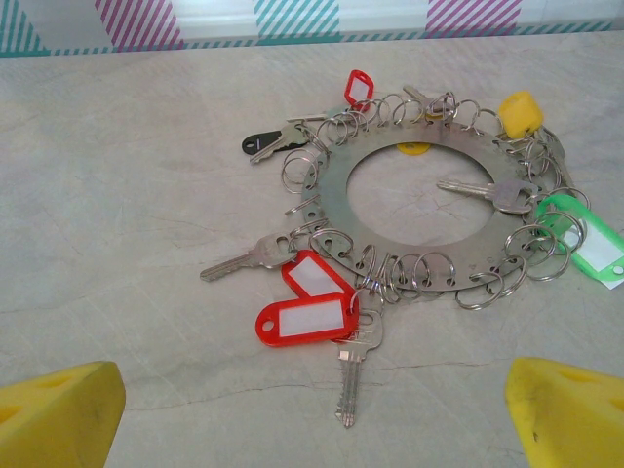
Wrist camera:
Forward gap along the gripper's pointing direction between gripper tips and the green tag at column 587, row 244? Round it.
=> approximately 0.10 metres
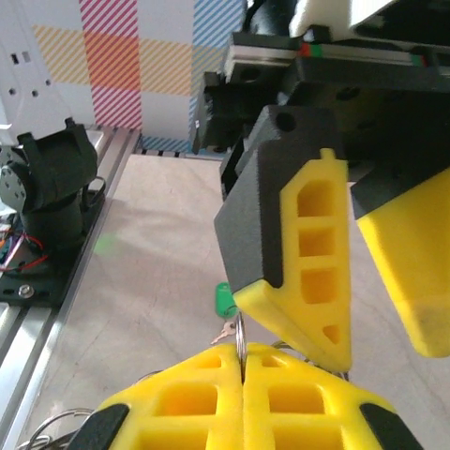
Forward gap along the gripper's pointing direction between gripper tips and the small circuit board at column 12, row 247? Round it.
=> approximately 0.29 metres
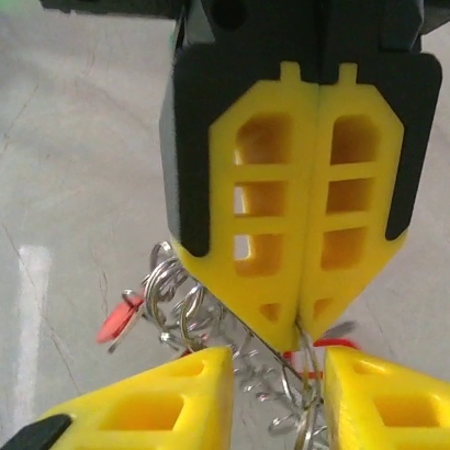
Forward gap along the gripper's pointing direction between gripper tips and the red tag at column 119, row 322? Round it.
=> approximately 0.13 metres
